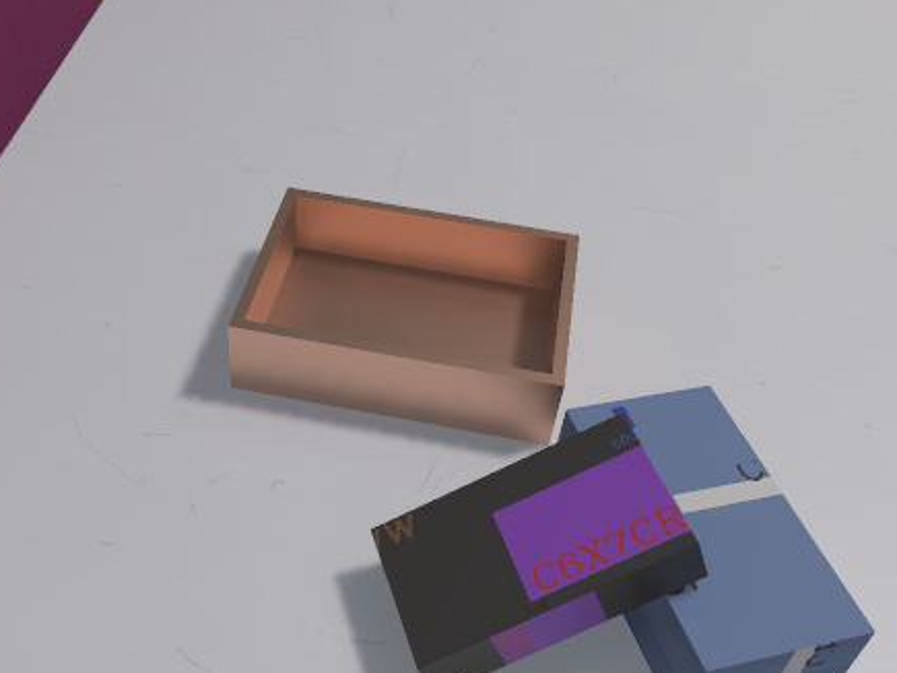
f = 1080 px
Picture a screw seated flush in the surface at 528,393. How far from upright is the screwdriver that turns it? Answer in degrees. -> about 90 degrees
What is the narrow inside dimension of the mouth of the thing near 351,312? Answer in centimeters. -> about 9 centimeters
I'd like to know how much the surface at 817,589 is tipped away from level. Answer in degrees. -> about 0 degrees
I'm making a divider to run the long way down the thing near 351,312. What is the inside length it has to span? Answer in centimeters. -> about 13 centimeters
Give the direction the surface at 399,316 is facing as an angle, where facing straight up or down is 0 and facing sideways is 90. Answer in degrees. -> about 0 degrees
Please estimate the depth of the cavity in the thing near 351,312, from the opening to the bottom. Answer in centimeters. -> about 3 centimeters
